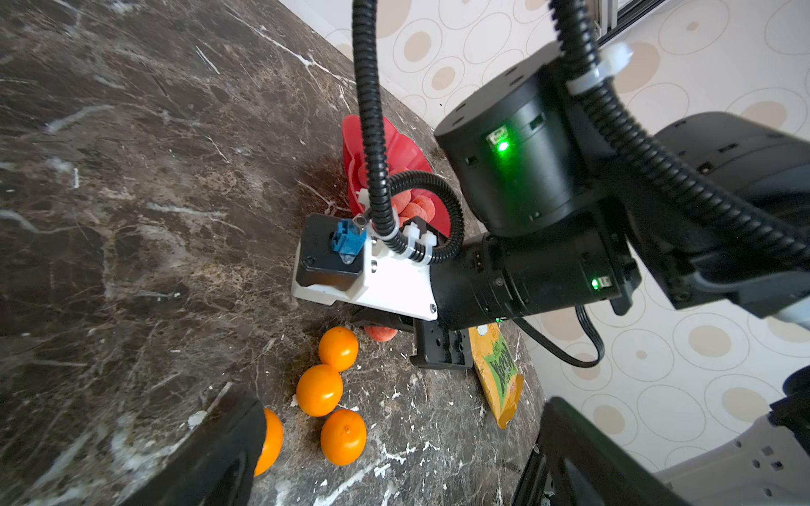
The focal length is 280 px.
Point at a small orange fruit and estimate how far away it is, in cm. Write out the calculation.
Pixel: (319, 392)
Edge pixels: (299, 380), (339, 400)
Apparent size = √((339 − 299)² + (400 − 380)²) = 45 px
Real size ≈ 3.2 cm
Depth = focal length × real size ÷ apparent size = 280 × 3.2 ÷ 45 = 19.9 cm
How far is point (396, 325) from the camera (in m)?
0.20
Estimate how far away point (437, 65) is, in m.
0.63
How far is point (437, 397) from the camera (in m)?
0.34
